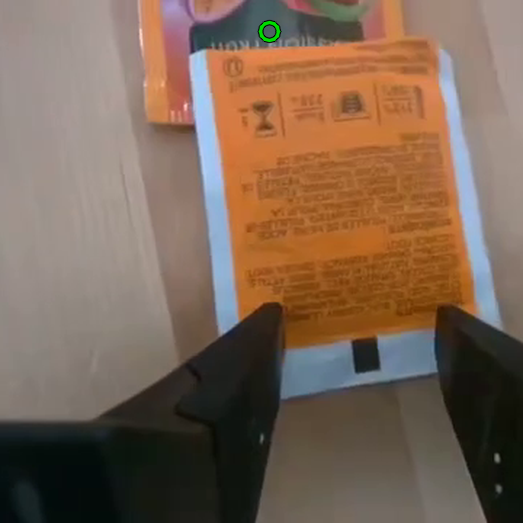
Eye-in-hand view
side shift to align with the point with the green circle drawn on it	2 cm to the left.
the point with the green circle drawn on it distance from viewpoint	11 cm.
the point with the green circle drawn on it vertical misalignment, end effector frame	7 cm up.
